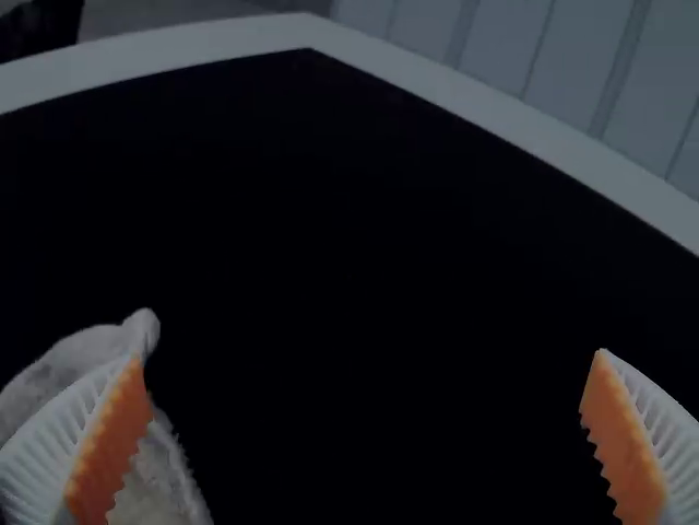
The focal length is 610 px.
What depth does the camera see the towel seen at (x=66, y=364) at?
0.17 metres from the camera.
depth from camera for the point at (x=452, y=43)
That's 3.55 metres.
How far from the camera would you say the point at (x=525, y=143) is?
The camera is 0.74 metres from the point at (x=525, y=143).
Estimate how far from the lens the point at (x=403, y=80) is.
Looks like 0.82 metres.
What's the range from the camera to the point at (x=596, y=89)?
Maybe 3.10 metres.
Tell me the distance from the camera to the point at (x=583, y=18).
Approximately 2.95 metres.
